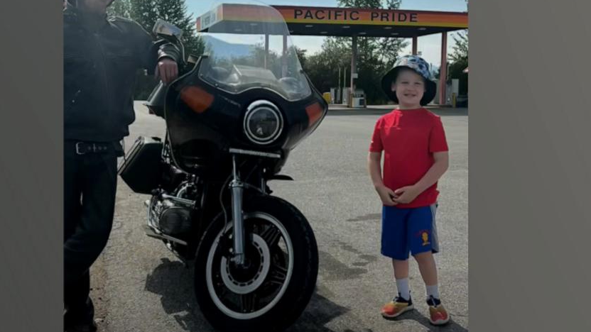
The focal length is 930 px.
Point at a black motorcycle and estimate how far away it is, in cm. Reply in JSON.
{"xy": [231, 172], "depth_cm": 459.2}
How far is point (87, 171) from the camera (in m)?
4.251
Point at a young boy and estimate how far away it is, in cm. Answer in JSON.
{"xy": [409, 183], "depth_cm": 471.4}
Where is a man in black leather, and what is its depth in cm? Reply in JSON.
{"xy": [94, 123], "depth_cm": 421.3}
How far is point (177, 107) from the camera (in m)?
4.612
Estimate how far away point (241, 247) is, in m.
4.282
